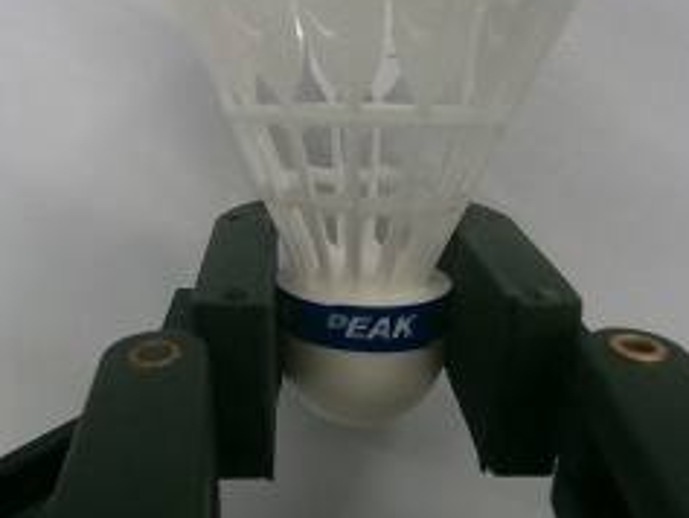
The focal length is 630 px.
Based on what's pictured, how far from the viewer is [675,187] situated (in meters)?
0.126

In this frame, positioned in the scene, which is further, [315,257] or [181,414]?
[315,257]

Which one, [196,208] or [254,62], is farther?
[196,208]

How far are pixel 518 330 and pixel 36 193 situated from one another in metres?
0.093

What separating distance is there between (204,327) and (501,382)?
38 mm

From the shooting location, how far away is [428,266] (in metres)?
0.091

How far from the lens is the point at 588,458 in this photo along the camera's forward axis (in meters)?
0.076

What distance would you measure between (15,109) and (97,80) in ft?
0.055

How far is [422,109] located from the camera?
2.88 inches

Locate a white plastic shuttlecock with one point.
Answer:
[373, 106]

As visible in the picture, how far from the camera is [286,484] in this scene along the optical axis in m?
0.120

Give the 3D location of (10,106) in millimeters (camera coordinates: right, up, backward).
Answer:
(-65, 30, -120)

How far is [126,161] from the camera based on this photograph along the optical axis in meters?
0.121

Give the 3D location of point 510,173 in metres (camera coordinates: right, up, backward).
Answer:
(0.032, 0.017, -0.124)

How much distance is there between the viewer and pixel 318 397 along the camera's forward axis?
93 millimetres

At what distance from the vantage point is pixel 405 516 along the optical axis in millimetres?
121

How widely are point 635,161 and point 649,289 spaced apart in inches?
0.98

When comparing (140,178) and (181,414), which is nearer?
(181,414)
